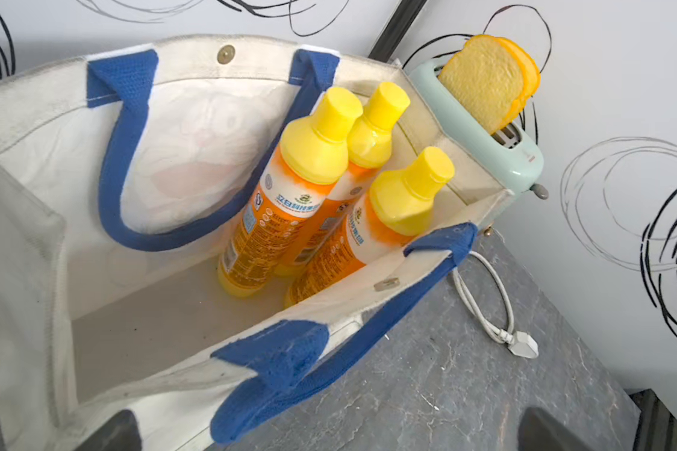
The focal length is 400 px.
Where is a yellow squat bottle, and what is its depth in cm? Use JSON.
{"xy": [306, 166], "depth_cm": 28.8}
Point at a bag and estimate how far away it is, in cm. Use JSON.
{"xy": [97, 164], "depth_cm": 24.0}
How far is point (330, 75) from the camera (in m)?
0.322
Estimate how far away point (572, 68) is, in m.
0.626
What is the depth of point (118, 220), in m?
0.280
